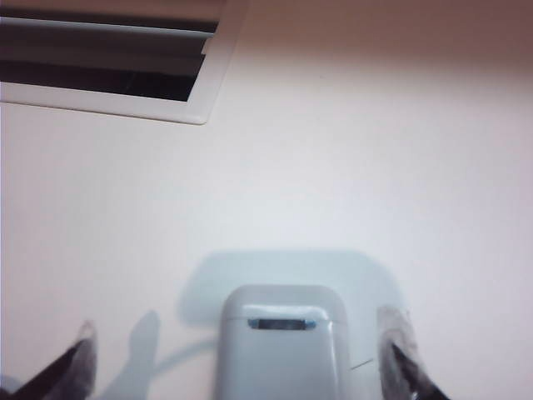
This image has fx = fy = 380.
**Question:** Give the two-axis move, ignoring depth, that centers the gripper on the case @ (282, 346).
1) right by 12 millimeters / down by 21 millimeters
2) right by 12 millimeters / up by 21 millimeters
**Answer:** 1

**Question:** Distance from the jaw tips to the case @ (282, 346) along the approach axis? Roughly is fine.
**Answer:** 16 millimeters.

